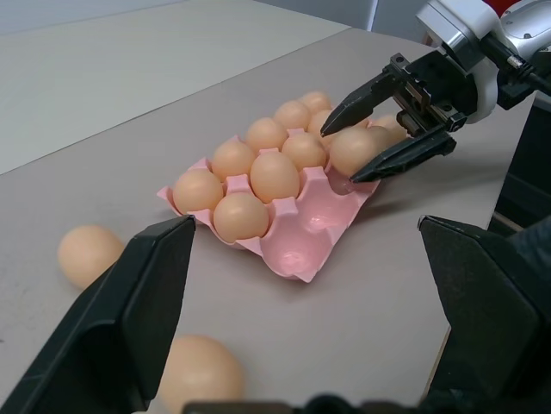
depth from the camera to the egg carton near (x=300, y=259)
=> Approx. 0.231 m
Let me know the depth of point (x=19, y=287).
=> Approx. 0.208 m
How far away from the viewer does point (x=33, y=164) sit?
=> Approx. 0.297 m
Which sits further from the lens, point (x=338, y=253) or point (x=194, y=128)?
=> Point (x=194, y=128)
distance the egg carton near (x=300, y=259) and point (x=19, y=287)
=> Approx. 0.178 m
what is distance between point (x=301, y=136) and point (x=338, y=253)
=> Approx. 0.103 m
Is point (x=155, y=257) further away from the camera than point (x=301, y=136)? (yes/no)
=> No
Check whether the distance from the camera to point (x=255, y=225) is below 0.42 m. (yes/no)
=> Yes
